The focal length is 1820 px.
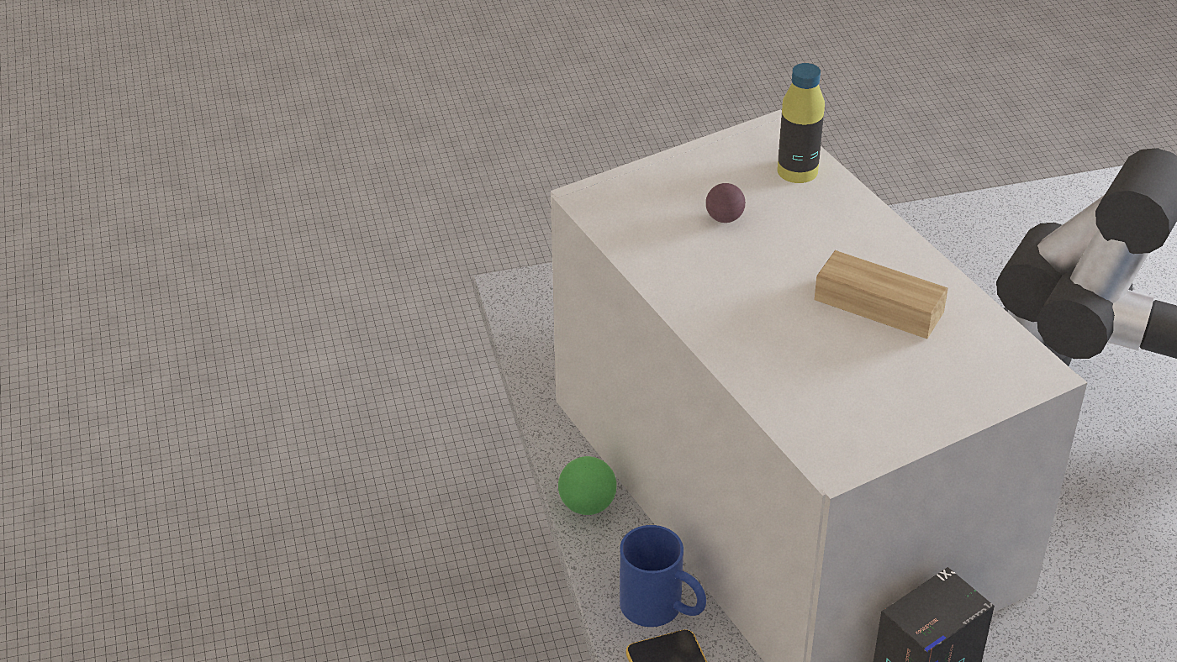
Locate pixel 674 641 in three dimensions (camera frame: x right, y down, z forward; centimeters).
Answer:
(9.1, 33.0, 193.1)

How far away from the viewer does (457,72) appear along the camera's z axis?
409.1cm

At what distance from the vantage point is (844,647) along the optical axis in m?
1.844

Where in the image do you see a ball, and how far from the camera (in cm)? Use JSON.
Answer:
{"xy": [725, 202], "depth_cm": 193.2}

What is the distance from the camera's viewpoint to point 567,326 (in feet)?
6.860

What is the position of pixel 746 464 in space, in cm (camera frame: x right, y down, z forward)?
(15.5, 13.2, 179.1)

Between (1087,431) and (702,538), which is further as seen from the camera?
(1087,431)

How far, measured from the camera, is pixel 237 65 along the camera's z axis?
13.514ft

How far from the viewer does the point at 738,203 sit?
1936 mm

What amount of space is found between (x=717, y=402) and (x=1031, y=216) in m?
0.854

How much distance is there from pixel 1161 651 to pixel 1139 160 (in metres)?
0.546

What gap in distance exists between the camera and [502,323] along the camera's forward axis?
91.26 inches

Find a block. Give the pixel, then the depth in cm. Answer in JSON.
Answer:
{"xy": [881, 294], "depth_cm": 182.1}

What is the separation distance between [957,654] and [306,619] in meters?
1.417

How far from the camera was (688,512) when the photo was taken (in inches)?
77.25

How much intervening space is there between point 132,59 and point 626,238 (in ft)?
8.204

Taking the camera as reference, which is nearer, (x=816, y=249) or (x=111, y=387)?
(x=816, y=249)

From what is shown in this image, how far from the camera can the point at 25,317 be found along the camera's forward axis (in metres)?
3.488

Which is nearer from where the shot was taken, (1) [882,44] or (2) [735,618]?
(2) [735,618]
